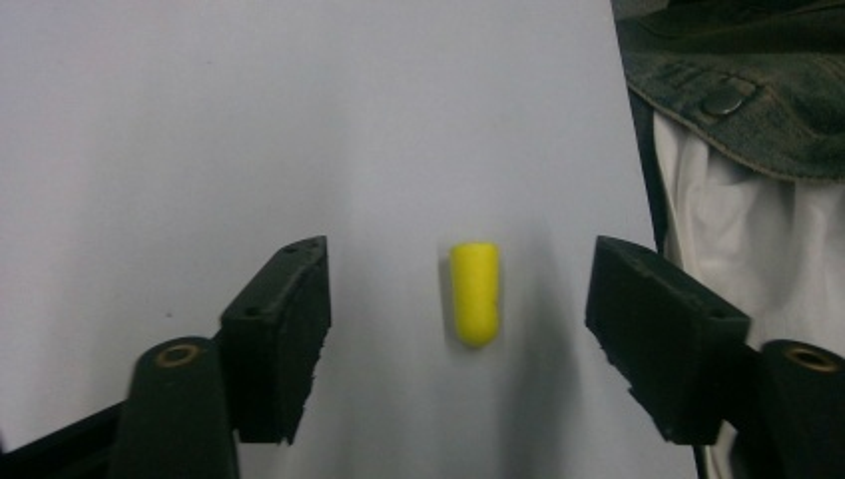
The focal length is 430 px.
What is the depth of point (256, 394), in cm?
6.4
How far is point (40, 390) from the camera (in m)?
0.104
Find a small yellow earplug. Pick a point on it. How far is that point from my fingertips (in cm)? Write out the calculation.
Where the fingertips would meet: pixel (459, 268), depth ≈ 11.4 cm
Small yellow earplug: pixel (473, 256), depth ≈ 10.7 cm
Forward = object depth - fingertip depth = 10.7 - 11.4 = -0.7 cm
Right of the fingertips ≈ 0.3 cm
Down from the fingertips ≈ -0.3 cm
Distance = √(forward² + right² + down²) = √((-0.7)² + 0.3² + (-0.3)²) = 0.8 cm
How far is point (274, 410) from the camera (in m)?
0.064
